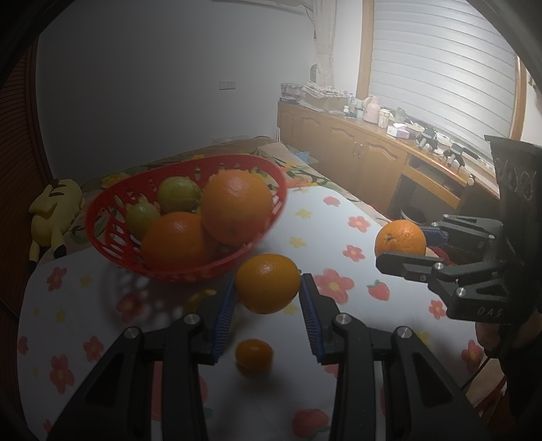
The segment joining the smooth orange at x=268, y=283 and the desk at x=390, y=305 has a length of 21.8 centimetres.
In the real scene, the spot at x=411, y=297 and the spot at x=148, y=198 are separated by 42.7 centimetres, point to point.
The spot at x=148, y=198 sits 29.0 centimetres from the camera.
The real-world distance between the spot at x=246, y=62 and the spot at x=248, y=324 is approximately 224.1 centimetres.
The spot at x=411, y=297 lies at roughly 23.7 centimetres from the camera.
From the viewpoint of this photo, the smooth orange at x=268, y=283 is 10.5 centimetres away.
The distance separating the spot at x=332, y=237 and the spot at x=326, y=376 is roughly 21.4 centimetres.
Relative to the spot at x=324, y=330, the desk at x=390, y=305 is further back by 15.4 centimetres.
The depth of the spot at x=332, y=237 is 32.6 centimetres.
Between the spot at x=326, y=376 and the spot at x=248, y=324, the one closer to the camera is the spot at x=326, y=376.
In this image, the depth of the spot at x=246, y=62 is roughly 160.7 centimetres.
